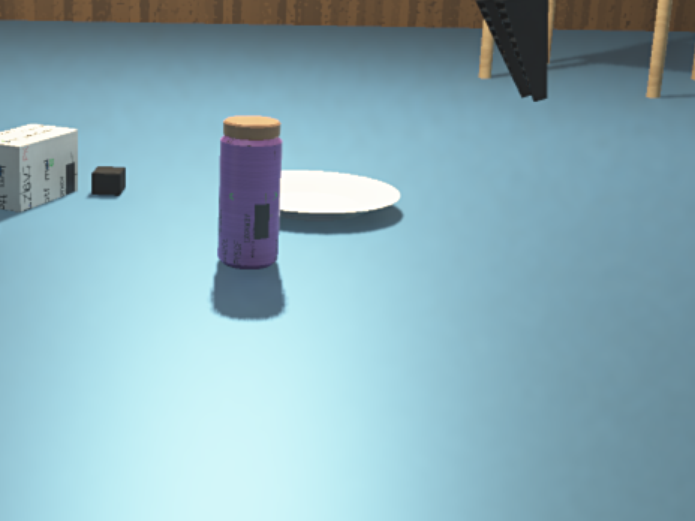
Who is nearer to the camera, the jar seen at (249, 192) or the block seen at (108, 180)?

Between the jar seen at (249, 192) and the block seen at (108, 180), the one closer to the camera is the jar.

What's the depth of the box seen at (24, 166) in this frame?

Relative to the camera, the box seen at (24, 166) sits at a depth of 4.3 ft.

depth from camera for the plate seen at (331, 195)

The plate seen at (331, 195) appears at a camera distance of 4.8 ft.

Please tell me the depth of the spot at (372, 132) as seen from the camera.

In this image, the depth of the spot at (372, 132) is roughly 6.3 ft.

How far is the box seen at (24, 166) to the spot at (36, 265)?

The Euclidean distance from the box seen at (24, 166) to the spot at (36, 265) measures 0.7 ft.

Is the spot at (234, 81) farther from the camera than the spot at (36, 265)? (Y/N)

Y.

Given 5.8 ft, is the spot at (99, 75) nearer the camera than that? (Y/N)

N.

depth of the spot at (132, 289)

The camera is separated from the spot at (132, 289) by 3.5 ft.

